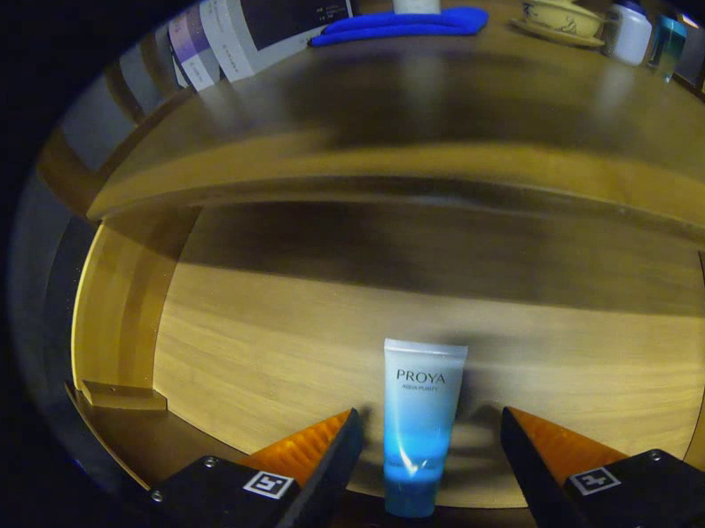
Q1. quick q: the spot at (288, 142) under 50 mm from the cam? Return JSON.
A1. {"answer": false}

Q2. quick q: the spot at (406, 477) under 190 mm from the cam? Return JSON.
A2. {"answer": true}

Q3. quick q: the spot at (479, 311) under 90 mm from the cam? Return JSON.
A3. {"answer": false}

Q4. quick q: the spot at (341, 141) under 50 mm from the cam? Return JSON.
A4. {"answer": false}

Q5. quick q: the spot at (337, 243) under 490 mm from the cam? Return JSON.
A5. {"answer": true}

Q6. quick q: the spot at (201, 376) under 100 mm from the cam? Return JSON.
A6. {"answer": false}

